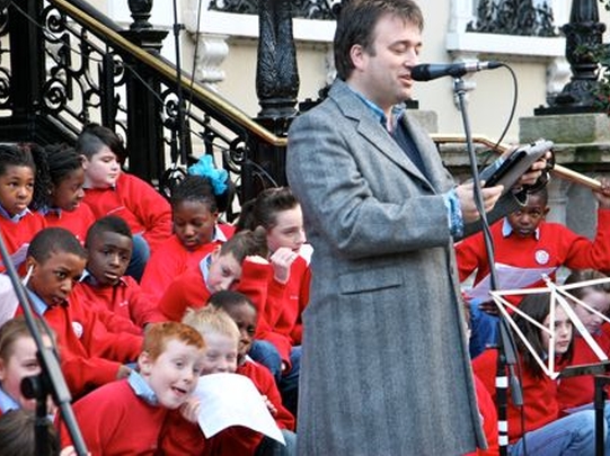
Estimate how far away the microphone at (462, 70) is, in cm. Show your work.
Edge pixels: (410, 70), (502, 66)
True span parallel to the image plane ≈ 28.2 cm
Apparent span = √((502 − 410)² + (70 − 66)²) = 92 px
Focal length ≈ 2300 px
Distance from the camera = focal length × true span ÷ apparent span = 2300 × 28.2 ÷ 92 = 705.0 cm
